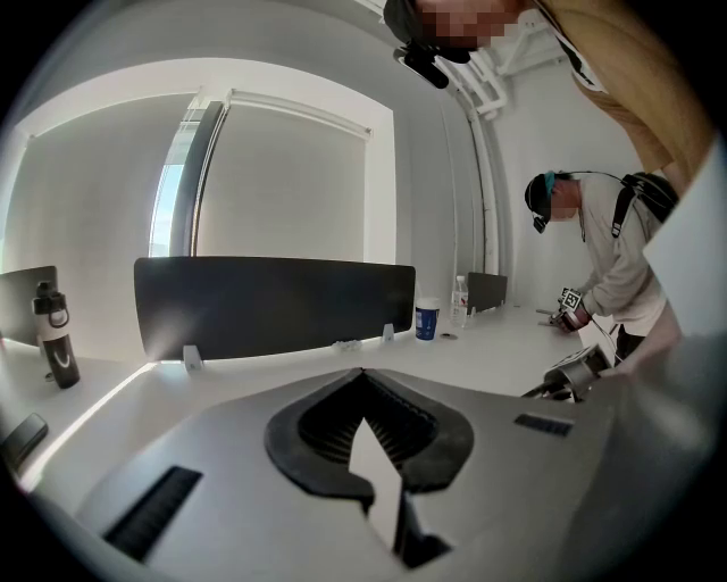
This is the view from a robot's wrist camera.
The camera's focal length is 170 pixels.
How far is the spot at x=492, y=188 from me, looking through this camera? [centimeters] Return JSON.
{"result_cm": 114.3}

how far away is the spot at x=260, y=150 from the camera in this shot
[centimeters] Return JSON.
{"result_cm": 51.0}

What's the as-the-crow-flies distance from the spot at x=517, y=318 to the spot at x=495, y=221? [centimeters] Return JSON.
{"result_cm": 83.3}

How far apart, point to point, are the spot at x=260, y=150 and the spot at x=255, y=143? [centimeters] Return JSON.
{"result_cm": 4.1}

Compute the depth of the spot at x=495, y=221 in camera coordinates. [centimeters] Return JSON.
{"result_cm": 116.0}

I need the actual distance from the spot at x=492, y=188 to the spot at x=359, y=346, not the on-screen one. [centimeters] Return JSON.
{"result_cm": 166.3}

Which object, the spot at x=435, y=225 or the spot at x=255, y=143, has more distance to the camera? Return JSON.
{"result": "spot at x=435, y=225"}

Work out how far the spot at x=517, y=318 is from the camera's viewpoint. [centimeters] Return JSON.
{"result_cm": 83.0}

